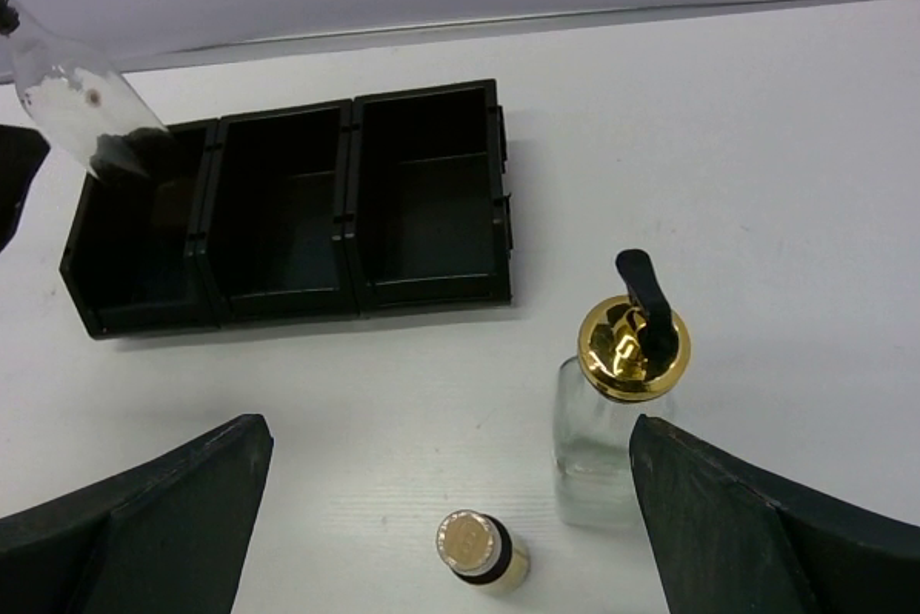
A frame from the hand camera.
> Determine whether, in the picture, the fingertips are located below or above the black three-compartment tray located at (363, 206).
below
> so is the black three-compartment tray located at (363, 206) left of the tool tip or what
yes
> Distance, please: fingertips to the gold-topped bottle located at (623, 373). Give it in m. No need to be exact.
roughly 0.07 m
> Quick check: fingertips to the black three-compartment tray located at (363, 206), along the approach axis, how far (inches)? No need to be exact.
roughly 12 in
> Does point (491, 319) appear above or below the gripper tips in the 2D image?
above
